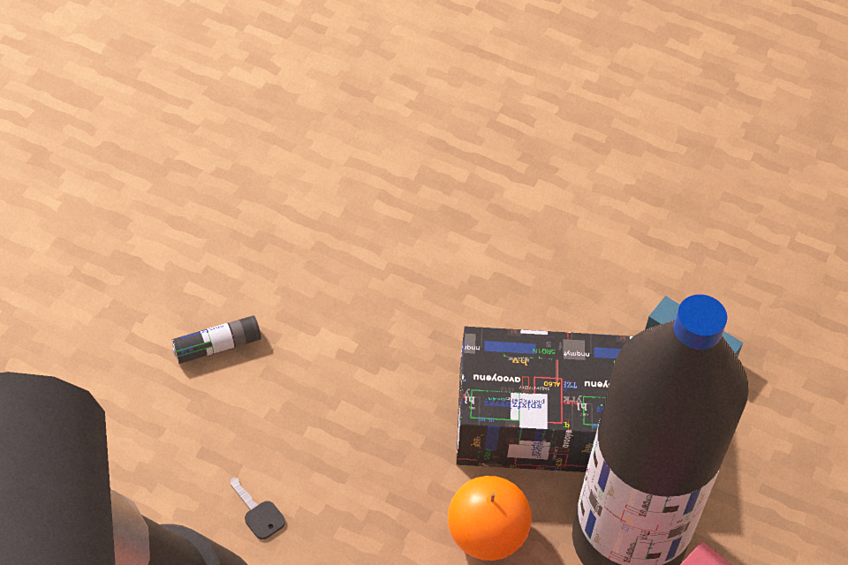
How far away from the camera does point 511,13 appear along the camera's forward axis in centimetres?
151.9

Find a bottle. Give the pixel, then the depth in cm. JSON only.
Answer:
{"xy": [661, 440], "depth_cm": 99.9}

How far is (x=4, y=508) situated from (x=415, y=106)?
850mm

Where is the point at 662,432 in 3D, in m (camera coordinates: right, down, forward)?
(0.151, 0.094, 0.994)

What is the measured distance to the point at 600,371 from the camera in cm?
121.8

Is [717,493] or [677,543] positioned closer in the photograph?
[677,543]

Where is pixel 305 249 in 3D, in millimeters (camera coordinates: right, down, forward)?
(-102, -28, 1353)

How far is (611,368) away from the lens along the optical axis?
4.002 ft

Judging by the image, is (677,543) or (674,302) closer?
(677,543)

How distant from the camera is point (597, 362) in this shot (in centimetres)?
122.3

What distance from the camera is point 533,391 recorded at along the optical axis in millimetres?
1206

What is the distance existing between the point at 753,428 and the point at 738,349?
0.213 feet

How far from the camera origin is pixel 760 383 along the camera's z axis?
129.3 cm

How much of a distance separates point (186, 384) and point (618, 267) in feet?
1.246

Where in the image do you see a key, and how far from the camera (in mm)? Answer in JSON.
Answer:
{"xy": [260, 514], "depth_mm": 1207}

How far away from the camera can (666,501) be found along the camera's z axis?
1.065 meters

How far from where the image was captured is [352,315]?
4.319 ft

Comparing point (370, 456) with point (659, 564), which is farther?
point (370, 456)

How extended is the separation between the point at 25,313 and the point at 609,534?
20.46 inches
